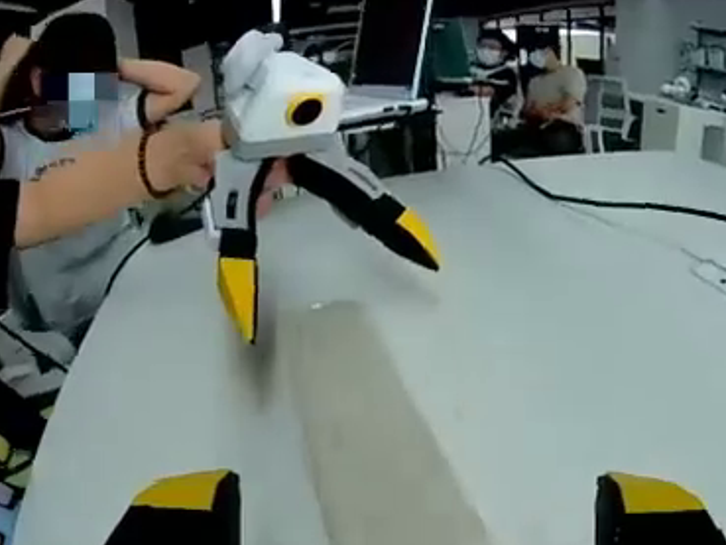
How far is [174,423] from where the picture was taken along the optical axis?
0.230 m

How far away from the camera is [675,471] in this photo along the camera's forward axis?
0.476 feet

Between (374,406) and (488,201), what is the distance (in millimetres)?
368

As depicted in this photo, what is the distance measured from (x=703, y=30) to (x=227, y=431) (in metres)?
5.682

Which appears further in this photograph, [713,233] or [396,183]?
[396,183]

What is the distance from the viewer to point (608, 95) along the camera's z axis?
2693 mm

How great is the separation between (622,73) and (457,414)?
5.857m

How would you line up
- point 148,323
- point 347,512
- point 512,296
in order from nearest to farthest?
point 347,512, point 512,296, point 148,323

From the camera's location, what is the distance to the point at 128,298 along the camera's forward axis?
15.78 inches

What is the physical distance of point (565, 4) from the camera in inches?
180.18

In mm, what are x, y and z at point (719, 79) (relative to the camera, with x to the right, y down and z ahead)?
(3857, -2284, 2972)

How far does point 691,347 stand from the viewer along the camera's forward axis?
21.9cm

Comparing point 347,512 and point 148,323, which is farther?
point 148,323

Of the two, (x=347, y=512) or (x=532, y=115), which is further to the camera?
(x=532, y=115)

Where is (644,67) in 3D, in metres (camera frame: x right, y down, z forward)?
(3.435, -2.691, 3.890)

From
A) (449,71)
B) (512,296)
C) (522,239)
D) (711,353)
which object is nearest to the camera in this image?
(711,353)

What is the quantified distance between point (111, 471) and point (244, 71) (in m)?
0.260

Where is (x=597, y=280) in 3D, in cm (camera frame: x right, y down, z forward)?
(19.9, 0.5, 31.5)

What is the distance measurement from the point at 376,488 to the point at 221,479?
0.103m

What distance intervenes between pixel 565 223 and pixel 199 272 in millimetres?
412

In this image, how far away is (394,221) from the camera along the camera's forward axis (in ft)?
0.978

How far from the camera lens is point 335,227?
1.610ft

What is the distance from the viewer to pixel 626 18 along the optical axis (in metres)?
3.879
